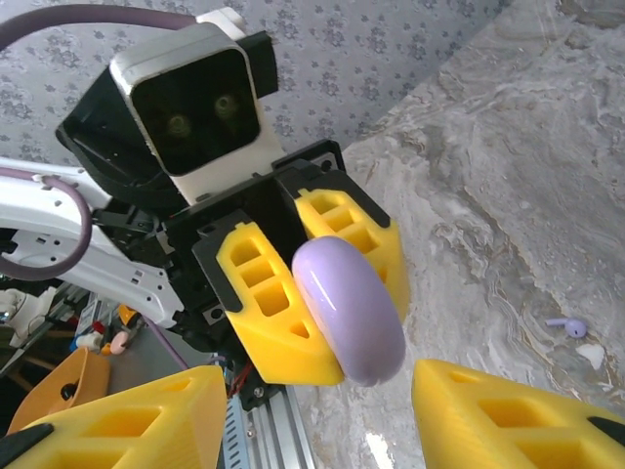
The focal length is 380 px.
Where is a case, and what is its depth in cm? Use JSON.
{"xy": [347, 308], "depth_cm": 10.5}
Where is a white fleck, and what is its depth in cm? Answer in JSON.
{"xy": [591, 357], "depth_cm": 32.3}
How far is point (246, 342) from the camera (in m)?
0.12
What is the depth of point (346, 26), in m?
0.67
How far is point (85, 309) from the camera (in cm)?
104.1
